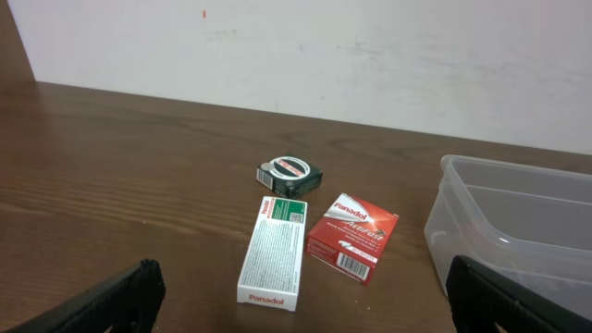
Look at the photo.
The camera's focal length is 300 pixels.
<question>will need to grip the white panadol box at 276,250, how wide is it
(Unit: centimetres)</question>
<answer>5.0 cm</answer>
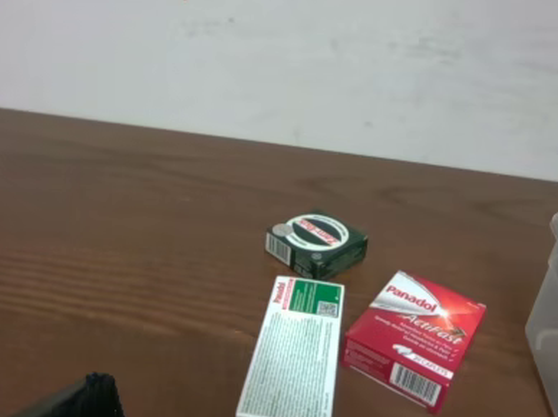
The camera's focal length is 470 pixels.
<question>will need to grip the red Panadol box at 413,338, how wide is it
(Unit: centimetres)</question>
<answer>6.9 cm</answer>
